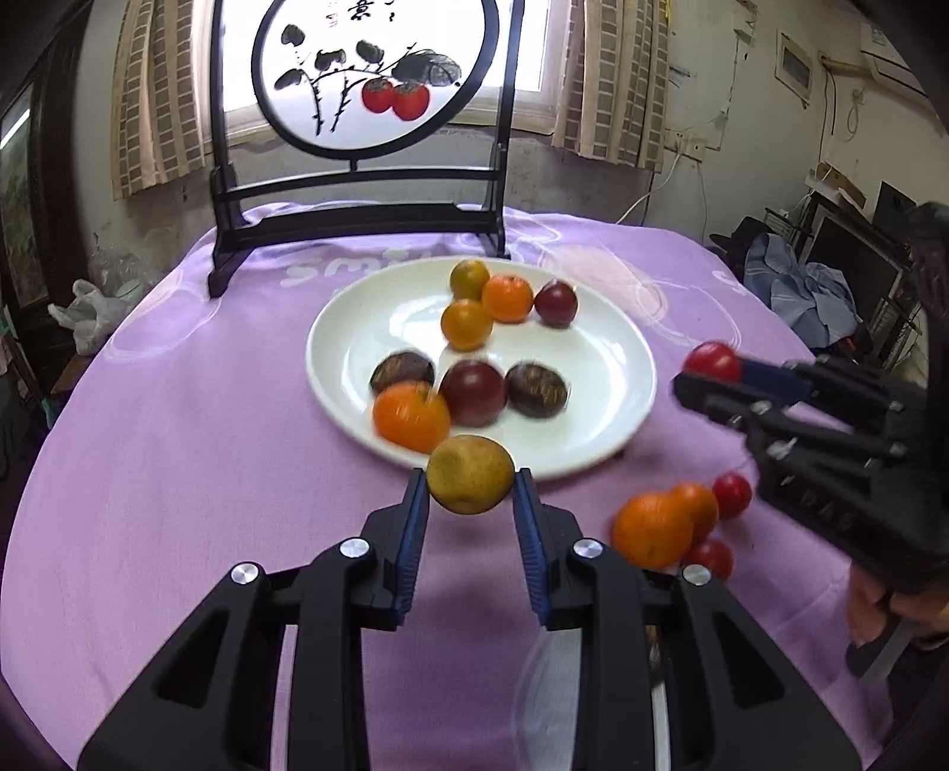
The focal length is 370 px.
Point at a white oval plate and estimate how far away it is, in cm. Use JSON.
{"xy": [390, 311], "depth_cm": 30.7}
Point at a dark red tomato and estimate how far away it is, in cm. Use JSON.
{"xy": [733, 491], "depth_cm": 18.1}
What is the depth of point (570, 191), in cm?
97.0
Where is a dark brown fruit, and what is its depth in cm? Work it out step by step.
Pixel: (535, 389)
Edge pixels: (525, 414), (545, 367)
Size in pixels = √((545 - 525)² + (414 - 367)²) = 51 px
Actual size ≈ 3.4 cm
Distance = focal length × actual size / size in pixels = 370 × 3.4 / 51 = 24.7 cm
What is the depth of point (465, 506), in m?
0.109
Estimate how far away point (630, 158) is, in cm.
76.0
